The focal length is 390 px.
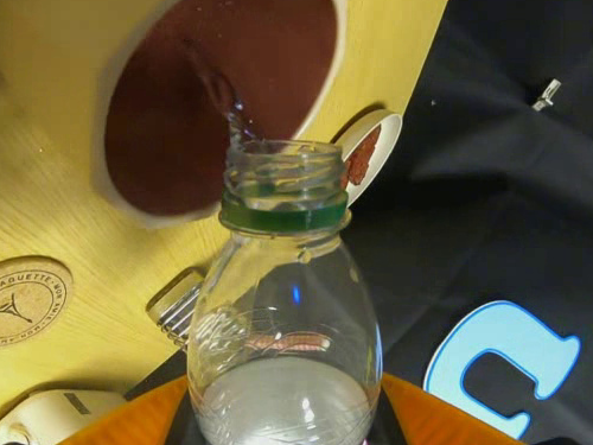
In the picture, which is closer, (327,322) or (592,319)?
(327,322)

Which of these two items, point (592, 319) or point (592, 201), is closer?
point (592, 319)

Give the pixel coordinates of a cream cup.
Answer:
(166, 70)

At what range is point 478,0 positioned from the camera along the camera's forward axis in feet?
2.278

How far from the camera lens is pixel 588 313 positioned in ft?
2.115

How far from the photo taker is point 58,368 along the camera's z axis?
352mm

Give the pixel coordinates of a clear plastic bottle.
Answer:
(285, 355)

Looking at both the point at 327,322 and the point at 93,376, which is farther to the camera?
the point at 93,376

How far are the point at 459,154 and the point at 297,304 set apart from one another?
2.811 feet

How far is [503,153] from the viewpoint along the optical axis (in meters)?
0.837

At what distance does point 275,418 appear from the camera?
0.097 meters

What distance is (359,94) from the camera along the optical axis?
49.3cm

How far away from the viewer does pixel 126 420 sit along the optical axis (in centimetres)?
10.1

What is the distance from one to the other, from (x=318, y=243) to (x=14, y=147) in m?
0.169

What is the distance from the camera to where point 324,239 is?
0.099 meters

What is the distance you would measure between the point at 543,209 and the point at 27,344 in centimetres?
97.4

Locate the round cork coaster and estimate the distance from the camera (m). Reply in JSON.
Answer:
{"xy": [10, 302], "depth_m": 0.225}

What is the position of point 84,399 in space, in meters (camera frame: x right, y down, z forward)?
(-0.237, 0.231, 0.348)

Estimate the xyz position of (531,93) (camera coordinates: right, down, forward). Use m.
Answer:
(0.591, -0.367, 0.792)

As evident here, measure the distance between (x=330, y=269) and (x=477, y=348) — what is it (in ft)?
2.156
